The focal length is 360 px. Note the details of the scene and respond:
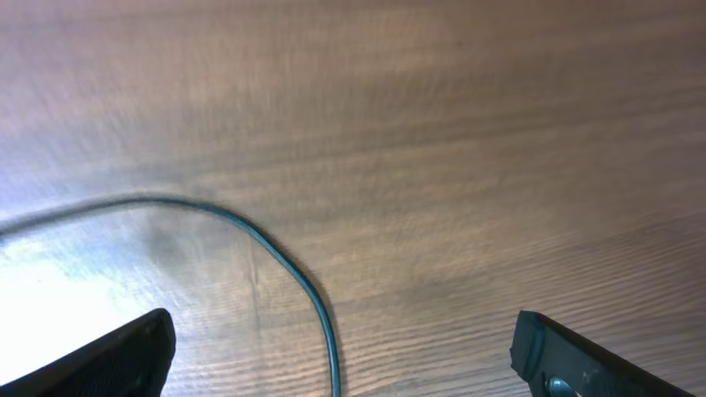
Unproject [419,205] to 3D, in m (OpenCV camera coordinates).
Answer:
(0.046, 0.005, 0.234)

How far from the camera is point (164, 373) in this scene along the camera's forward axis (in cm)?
8.9

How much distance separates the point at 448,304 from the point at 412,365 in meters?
0.041

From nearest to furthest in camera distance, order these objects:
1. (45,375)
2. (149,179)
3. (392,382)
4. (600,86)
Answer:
(45,375)
(392,382)
(149,179)
(600,86)

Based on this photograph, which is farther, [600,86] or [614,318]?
[600,86]

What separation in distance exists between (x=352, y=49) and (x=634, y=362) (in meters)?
0.274

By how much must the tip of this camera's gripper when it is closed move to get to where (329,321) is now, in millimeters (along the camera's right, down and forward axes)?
(-12, 38, 115)

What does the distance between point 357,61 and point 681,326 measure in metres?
0.271

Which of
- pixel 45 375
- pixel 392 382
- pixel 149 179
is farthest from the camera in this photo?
pixel 149 179

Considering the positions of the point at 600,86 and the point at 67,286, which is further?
the point at 600,86

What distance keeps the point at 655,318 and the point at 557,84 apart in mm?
169

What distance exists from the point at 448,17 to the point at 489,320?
0.225 meters

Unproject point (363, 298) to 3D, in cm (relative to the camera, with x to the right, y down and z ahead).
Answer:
(0.9, 6.1, 21.6)

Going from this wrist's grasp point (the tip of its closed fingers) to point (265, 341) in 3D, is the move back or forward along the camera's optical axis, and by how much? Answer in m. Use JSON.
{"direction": "forward", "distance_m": 0.112}

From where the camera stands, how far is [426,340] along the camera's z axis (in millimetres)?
210

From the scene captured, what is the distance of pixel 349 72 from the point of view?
26.1cm

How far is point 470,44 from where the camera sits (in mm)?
272

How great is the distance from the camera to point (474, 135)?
0.250 m

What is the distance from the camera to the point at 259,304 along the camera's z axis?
21.2 cm

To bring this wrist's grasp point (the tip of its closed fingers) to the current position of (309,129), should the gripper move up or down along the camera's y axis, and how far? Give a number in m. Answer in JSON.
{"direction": "up", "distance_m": 0.082}

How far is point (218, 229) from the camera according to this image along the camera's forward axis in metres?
0.224

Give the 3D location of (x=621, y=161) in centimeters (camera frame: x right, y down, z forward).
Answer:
(19.1, -2.5, 24.9)

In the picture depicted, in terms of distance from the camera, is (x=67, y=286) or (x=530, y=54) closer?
(x=67, y=286)

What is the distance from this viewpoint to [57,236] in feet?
0.718

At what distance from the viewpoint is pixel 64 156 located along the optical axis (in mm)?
234

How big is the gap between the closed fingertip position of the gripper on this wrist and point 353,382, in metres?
0.128

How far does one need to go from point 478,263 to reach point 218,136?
0.189 meters
